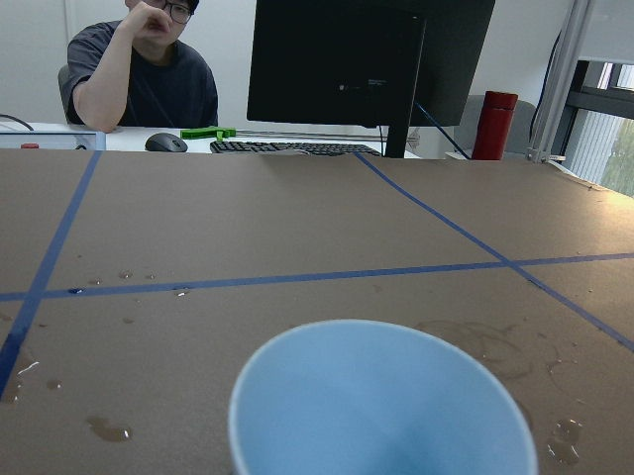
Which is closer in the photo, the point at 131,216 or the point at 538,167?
the point at 131,216

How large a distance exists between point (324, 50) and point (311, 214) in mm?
434

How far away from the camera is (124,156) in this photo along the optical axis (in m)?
0.634

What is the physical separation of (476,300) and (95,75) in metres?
1.129

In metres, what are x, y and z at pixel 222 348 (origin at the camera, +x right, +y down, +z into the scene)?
(-0.058, 0.070, 0.282)

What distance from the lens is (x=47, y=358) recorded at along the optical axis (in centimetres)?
25.8

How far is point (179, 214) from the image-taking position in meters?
0.471

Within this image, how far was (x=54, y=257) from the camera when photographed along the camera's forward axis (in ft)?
1.188

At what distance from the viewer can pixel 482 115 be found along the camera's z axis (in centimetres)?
93.3

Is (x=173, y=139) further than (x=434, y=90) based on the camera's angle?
Yes

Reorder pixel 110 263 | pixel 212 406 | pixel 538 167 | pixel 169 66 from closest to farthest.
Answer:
pixel 212 406 → pixel 110 263 → pixel 538 167 → pixel 169 66

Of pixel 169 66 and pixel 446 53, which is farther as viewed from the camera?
pixel 169 66

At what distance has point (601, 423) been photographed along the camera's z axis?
0.841ft

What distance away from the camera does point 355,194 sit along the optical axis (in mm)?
590

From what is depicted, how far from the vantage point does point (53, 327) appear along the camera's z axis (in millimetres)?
284

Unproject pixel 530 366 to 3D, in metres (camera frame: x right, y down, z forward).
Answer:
(0.139, 0.085, 0.297)

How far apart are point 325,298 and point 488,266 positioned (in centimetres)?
17.7

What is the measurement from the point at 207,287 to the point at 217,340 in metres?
0.066

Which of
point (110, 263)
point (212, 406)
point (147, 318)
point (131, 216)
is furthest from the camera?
point (131, 216)

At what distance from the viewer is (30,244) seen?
37.6 centimetres

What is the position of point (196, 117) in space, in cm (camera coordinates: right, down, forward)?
(-39.8, -39.2, 150.7)

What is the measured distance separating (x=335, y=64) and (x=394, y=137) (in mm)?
173

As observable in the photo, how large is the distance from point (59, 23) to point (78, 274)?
220.5 centimetres
